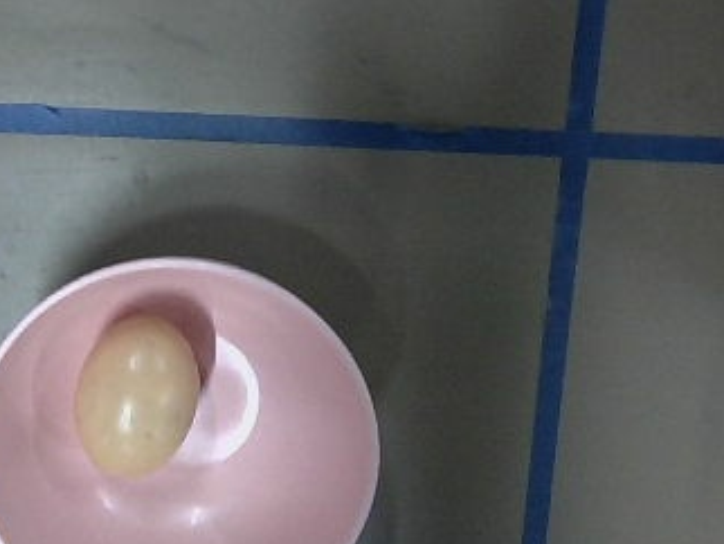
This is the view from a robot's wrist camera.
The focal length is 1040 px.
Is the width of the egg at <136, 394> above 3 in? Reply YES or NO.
NO
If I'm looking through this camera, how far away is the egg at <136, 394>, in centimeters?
35.4 cm from the camera.
